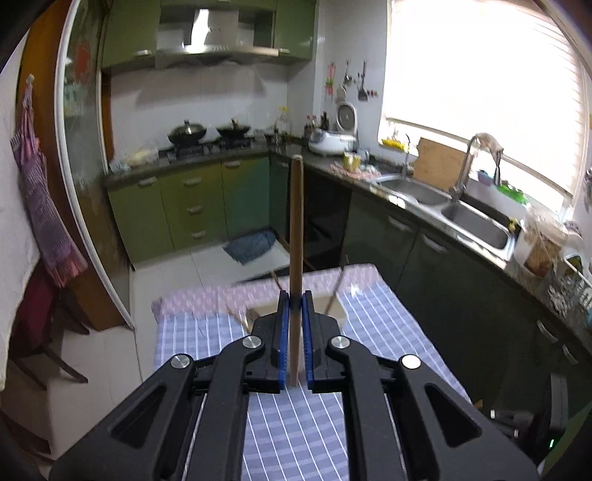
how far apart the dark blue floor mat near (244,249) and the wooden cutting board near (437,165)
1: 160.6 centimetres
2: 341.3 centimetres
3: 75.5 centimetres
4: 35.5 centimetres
1
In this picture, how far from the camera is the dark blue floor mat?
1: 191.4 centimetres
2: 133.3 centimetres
1
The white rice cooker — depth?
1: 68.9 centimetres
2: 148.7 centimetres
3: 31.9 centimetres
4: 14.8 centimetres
2
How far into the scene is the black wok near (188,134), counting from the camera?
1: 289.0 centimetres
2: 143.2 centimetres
2
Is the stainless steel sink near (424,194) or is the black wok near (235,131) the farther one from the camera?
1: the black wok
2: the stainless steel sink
1
